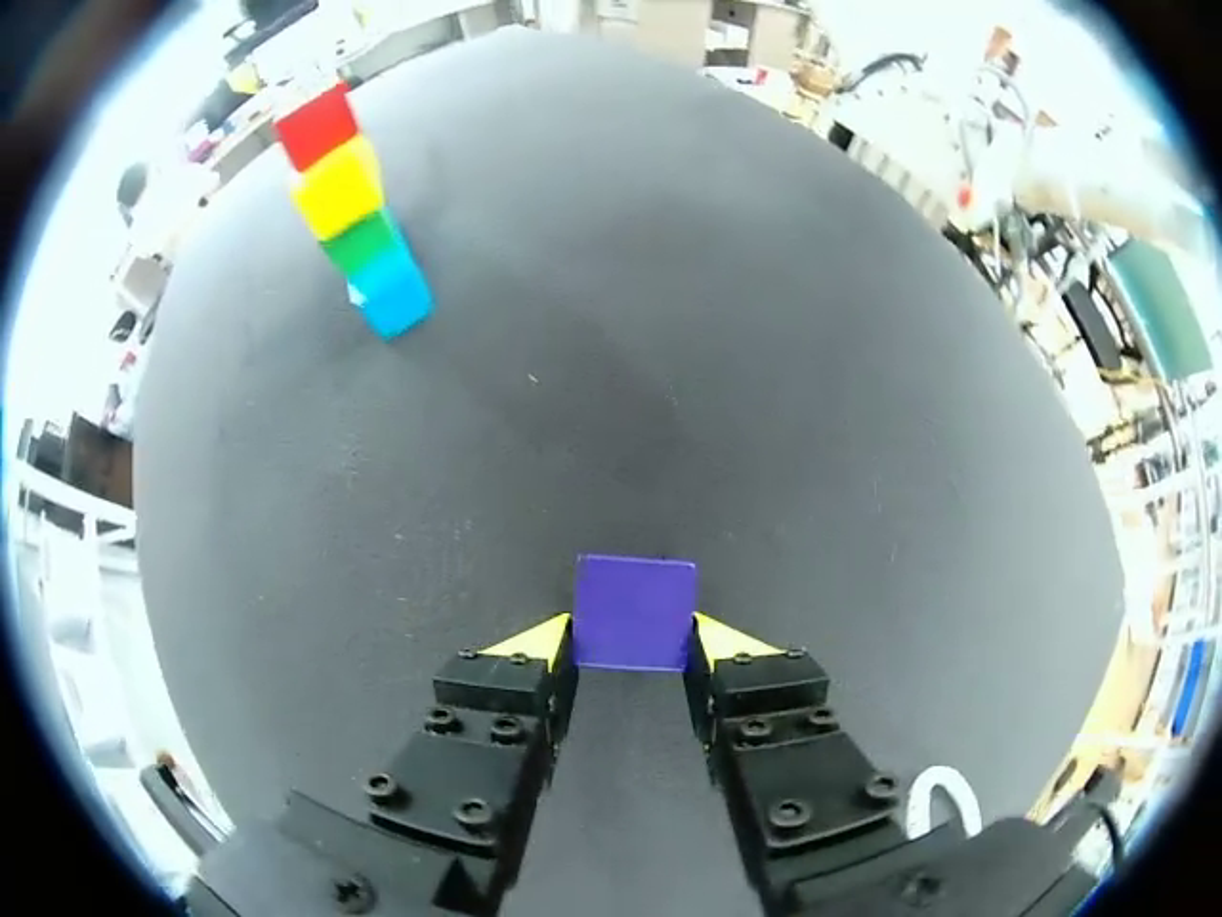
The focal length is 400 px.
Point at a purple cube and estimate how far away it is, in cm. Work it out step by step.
Position in the image: (634, 612)
Edges: (573, 609), (691, 618)
Apparent size = sqrt((691 - 573)^2 + (618 - 609)^2) = 118 px
True size: about 3.0 cm
Distance = focal length * true size / apparent size = 400 * 3.0 / 118 = 10.2 cm
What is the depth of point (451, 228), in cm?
18.3
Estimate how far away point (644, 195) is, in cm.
19.0
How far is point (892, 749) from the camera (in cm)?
11.4
